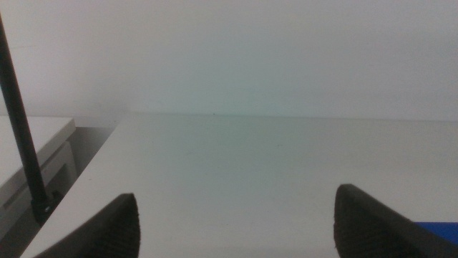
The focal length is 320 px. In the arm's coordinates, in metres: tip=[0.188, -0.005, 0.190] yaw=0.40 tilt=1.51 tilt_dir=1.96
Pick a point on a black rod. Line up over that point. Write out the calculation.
Black rod: pixel (21, 136)
Going straight down, the gripper lands: below the picture
Offset right in the picture ~ -0.276 m
Offset up in the picture ~ 0.301 m
Picture right, in the arm's axes = (cos(yaw), sin(yaw)) = (cos(0.40), sin(0.40)) = (0.921, 0.389)
Picture up, in the arm's axes = (-sin(yaw), cos(yaw)) = (-0.389, 0.921)
Move = offset right * picture right + offset up * picture up = -0.276 * (0.921, 0.389) + 0.301 * (-0.389, 0.921) = (-0.371, 0.170) m
Target = tip + move = (0.188, -0.005) + (-0.371, 0.170) = (-0.183, 0.165) m
Distance to move = sqrt((-0.371)**2 + 0.170**2) = 0.408 m
Lined up before the move (within 0.02 m)? 0.408 >= 0.02, so no
